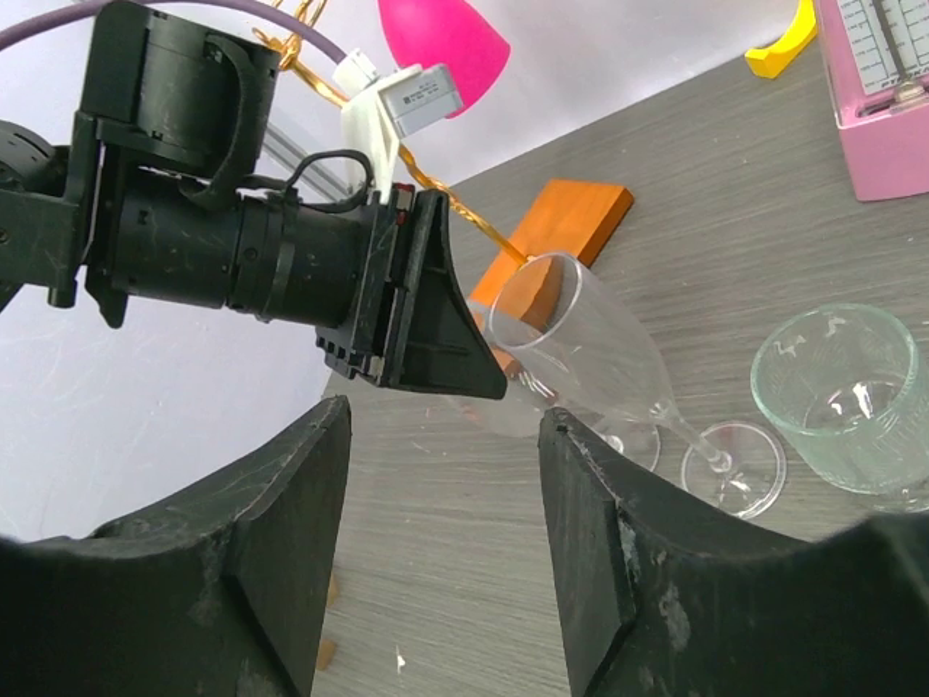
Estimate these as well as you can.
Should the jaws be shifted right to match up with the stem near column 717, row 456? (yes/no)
Yes.
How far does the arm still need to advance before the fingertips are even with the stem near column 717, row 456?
12.6 centimetres.
